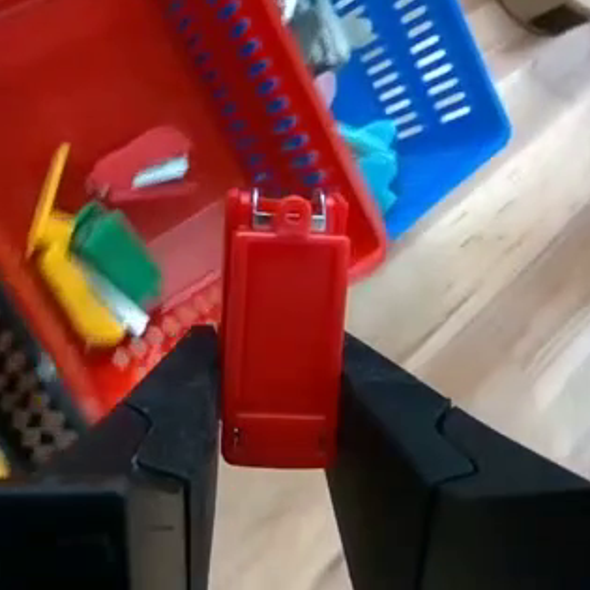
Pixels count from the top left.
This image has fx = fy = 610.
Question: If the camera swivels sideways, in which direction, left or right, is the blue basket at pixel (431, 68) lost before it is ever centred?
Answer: left

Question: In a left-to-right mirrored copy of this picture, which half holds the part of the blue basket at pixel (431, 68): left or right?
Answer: left

